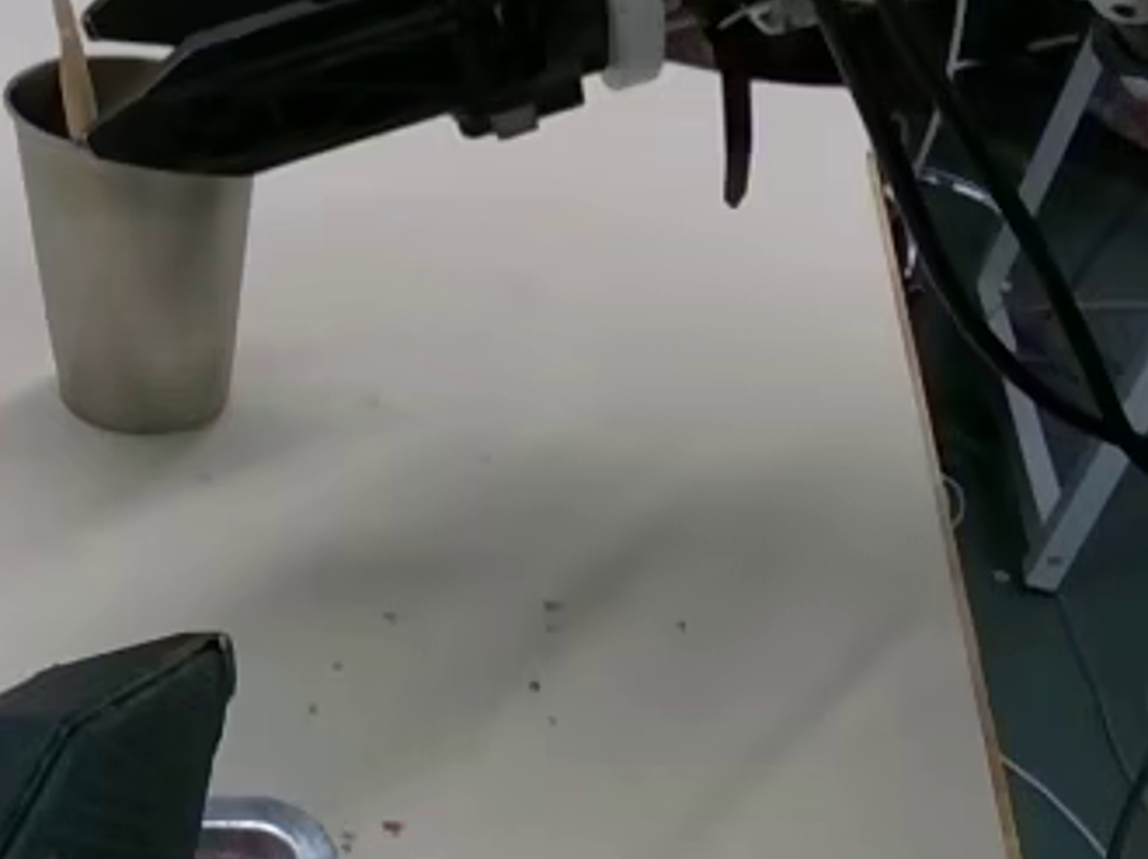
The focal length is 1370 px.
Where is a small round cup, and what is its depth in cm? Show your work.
Position in the image: (140, 283)
Opposite edges: (34, 262), (247, 225)
Span in the image = sqrt((247 - 34)^2 + (262 - 225)^2) = 216 px
Actual span: about 5.5 cm
Depth = focal length * actual span / span in the image = 1370 * 5.5 / 216 = 34.9 cm
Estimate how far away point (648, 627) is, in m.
0.340
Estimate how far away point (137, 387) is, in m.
0.356
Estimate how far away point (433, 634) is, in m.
0.326
